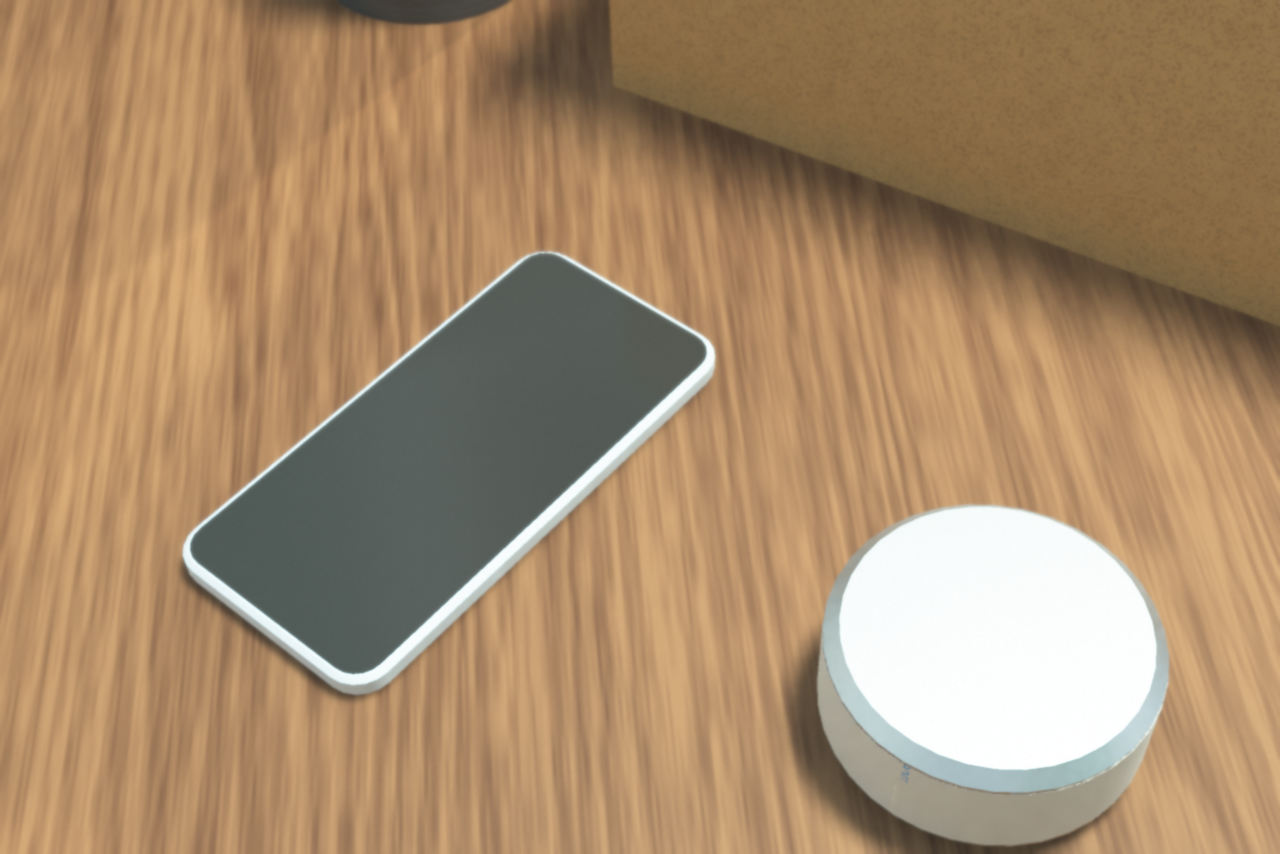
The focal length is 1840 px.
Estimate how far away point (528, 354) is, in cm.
55.4
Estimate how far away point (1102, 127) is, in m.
0.548
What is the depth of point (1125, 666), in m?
0.447
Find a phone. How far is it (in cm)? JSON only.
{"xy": [447, 470], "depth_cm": 52.6}
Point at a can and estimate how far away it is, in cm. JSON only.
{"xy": [990, 674], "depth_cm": 44.6}
